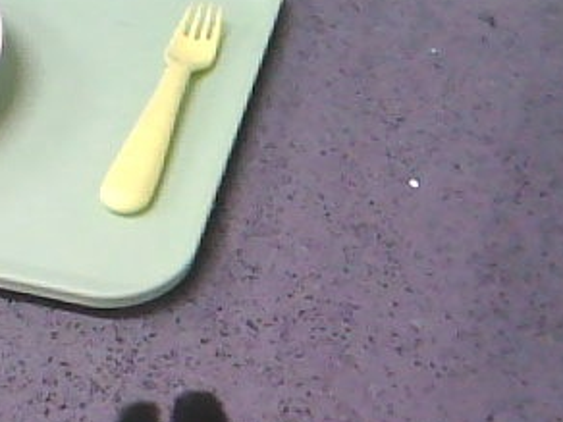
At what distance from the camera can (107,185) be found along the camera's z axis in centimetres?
39.8

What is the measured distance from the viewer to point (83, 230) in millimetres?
385

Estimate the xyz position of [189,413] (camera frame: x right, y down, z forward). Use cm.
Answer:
(-1.0, 2.3, 10.8)

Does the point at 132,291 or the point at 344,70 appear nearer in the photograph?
the point at 132,291

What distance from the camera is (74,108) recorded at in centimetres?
44.7

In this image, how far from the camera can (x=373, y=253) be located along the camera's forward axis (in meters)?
0.394

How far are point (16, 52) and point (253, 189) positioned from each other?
0.155 meters

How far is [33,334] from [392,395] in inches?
5.17

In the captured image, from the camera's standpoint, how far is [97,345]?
1.126ft

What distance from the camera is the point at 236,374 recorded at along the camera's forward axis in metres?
0.340

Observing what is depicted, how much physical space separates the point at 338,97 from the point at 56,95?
0.139 m

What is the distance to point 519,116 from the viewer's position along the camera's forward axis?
475 millimetres

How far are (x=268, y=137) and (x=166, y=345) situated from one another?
0.136m

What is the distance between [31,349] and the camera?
13.33 inches

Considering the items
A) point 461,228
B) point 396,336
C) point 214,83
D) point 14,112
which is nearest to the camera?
point 396,336

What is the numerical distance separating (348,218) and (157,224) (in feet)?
0.267

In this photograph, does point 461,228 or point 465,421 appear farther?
point 461,228

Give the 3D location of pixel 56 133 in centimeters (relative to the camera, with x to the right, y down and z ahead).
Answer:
(-10.4, -3.6, 43.2)

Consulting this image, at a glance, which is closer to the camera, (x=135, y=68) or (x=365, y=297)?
(x=365, y=297)

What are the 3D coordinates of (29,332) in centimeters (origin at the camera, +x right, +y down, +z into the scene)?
(-9.3, 4.5, 34.5)

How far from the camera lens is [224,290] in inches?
14.59

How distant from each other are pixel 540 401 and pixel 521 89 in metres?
0.196

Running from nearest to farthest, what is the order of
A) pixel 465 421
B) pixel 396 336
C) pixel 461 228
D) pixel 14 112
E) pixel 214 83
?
pixel 465 421, pixel 396 336, pixel 461 228, pixel 14 112, pixel 214 83
